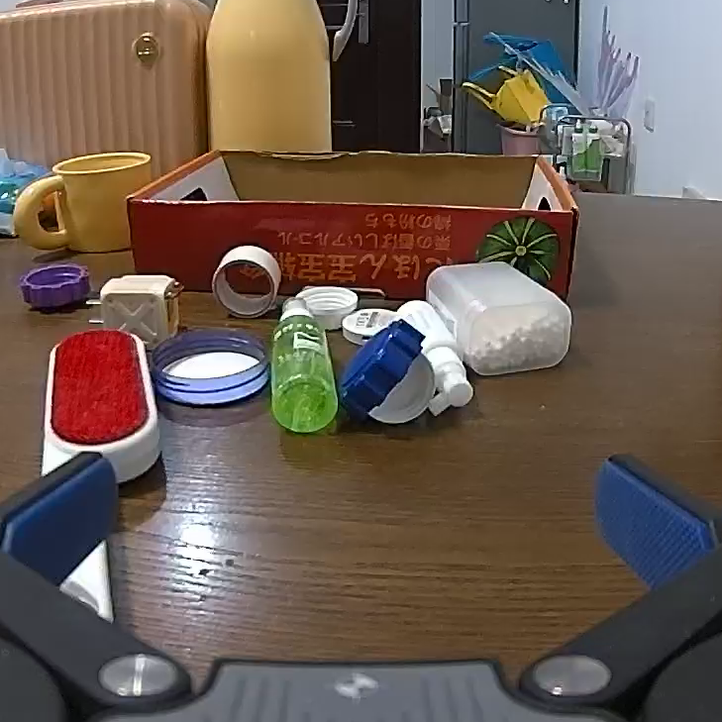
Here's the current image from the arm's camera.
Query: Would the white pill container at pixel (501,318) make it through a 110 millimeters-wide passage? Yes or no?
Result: yes
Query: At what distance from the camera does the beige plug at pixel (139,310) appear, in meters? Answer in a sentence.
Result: The beige plug at pixel (139,310) has a depth from the camera of 0.441 meters.
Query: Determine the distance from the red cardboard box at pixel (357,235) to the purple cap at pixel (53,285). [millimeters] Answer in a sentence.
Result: In the real scene, the red cardboard box at pixel (357,235) and the purple cap at pixel (53,285) are separated by 226 millimeters, point to point.
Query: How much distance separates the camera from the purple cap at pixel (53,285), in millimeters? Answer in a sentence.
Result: Relative to the camera, the purple cap at pixel (53,285) sits at a depth of 512 millimeters.
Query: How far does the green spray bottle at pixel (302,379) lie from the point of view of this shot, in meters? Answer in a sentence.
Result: In this image, the depth of the green spray bottle at pixel (302,379) is roughly 0.353 meters.
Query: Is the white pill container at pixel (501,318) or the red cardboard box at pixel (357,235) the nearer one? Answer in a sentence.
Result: Looking at the white pill container at pixel (501,318) and the red cardboard box at pixel (357,235), what sits nearer the lens is the white pill container.
